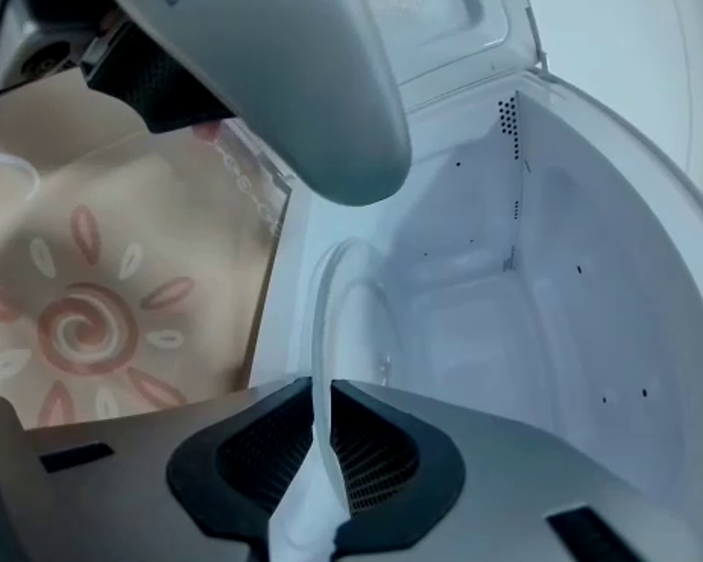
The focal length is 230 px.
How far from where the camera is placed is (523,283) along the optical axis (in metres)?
0.282

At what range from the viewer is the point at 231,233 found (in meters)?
0.152

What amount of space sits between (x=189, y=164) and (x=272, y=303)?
0.115 metres

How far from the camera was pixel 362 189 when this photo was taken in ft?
0.206

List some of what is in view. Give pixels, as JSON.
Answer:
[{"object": "beige cloth", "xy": [79, 318]}]

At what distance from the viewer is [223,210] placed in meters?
0.149

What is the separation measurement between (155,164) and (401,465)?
0.194 m

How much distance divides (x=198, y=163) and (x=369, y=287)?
0.192m

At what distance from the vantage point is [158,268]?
0.100m

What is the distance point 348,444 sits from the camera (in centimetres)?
9.6

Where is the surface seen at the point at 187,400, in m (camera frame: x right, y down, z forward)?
(-0.085, 0.065, 0.098)

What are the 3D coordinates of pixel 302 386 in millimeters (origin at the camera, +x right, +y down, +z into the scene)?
(-21, 48, 99)

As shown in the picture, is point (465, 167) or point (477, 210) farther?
point (477, 210)

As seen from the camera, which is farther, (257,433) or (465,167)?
(465,167)

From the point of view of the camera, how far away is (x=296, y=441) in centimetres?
9.6

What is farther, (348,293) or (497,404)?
(497,404)

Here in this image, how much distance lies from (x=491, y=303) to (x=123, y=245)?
0.396m

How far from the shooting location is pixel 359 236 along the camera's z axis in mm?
235
